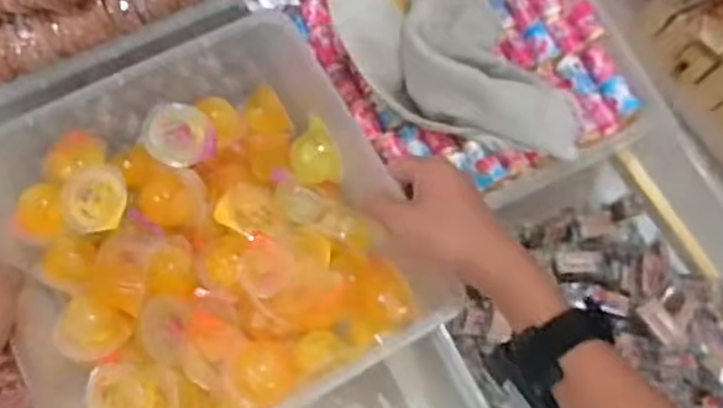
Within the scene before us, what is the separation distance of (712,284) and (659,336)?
8.6 centimetres

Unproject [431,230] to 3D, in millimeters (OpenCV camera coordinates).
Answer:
(46, 18, 505)

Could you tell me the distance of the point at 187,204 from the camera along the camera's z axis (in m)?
0.60

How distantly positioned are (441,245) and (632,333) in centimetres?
28.2

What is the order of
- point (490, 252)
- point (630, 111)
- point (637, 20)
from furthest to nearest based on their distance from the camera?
point (637, 20) → point (630, 111) → point (490, 252)

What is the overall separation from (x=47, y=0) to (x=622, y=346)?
605 mm

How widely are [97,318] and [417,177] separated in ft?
0.89

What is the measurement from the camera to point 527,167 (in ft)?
2.25

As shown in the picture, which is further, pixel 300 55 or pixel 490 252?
pixel 300 55

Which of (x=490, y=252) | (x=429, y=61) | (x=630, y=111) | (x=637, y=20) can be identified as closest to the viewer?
(x=490, y=252)

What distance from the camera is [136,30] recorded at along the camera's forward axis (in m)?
0.71

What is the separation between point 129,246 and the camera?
0.59 m

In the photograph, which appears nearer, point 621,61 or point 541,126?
point 541,126

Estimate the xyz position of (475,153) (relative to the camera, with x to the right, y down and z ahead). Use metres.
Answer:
(0.100, -0.045, 0.685)

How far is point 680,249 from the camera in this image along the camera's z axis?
798 mm

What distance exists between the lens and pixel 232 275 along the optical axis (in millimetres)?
585

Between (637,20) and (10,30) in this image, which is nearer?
(10,30)

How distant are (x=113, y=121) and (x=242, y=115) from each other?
0.17m

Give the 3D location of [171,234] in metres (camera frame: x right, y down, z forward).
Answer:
(-0.157, 0.025, 0.599)

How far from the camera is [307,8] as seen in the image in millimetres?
729

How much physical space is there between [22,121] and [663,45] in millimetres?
1254

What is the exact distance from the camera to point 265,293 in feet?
1.90

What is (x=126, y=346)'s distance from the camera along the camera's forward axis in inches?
22.27
